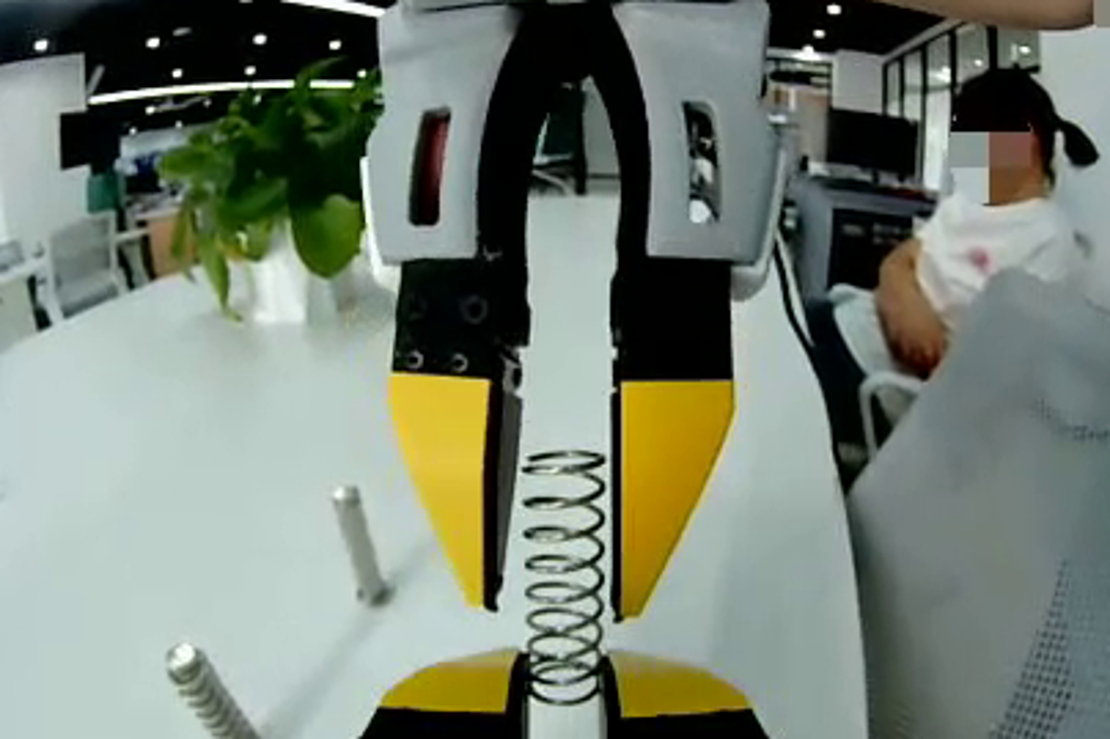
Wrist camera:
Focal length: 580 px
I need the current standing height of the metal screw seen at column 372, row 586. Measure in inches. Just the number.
2.2
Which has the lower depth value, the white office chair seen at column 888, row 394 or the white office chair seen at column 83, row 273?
white office chair seen at column 888, row 394
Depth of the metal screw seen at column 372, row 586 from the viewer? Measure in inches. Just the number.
9.5
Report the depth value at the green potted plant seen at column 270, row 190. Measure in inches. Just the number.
20.3
